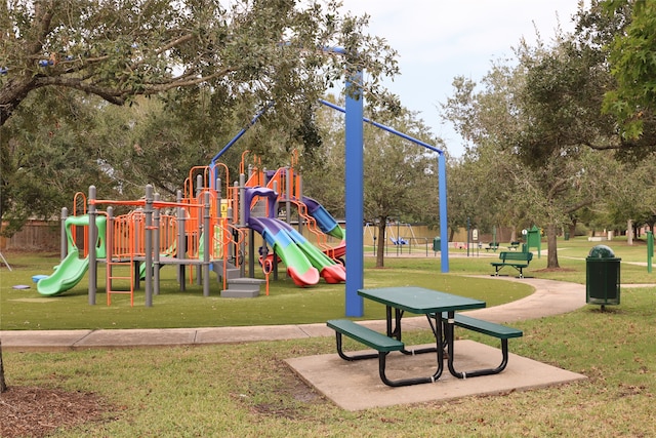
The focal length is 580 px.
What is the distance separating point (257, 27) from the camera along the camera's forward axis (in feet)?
18.6

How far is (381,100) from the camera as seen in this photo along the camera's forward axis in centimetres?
618

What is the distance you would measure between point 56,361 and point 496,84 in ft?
68.3

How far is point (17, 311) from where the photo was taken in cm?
1080

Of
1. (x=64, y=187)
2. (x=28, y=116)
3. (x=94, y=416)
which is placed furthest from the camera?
(x=64, y=187)

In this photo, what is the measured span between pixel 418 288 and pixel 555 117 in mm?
5722

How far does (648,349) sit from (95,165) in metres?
25.5

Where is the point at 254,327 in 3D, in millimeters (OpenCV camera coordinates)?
(-1109, 1644, 8805)

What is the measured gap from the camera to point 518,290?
47.1 ft

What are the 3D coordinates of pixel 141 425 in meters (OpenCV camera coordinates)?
(-1.40, 1.55, 4.38)

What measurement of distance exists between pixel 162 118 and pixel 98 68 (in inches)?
851

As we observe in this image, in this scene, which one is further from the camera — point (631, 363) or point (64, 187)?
point (64, 187)

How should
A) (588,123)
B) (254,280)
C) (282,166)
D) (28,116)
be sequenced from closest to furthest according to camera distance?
(28,116) → (588,123) → (254,280) → (282,166)

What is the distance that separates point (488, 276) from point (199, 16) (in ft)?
50.9

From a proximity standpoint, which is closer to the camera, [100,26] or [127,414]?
[127,414]

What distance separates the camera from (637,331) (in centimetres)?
815

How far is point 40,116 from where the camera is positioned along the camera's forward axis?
11328 millimetres

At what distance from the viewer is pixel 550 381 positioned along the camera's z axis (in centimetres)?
540

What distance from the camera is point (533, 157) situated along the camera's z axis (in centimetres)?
1216

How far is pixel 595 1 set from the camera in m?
10.5

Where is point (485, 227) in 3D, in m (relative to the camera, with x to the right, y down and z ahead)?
(16.79, 0.88, 62.09)

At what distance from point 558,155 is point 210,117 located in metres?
15.5

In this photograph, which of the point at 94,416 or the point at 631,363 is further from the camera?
the point at 631,363
